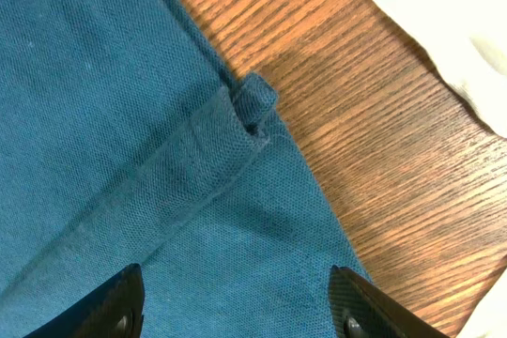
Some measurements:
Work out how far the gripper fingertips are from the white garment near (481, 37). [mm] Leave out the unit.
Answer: 106
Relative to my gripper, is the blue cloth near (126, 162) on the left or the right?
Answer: left
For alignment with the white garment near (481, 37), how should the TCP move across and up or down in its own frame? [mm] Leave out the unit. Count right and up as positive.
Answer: (74, 69)
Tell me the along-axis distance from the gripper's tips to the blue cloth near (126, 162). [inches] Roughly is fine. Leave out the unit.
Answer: 2
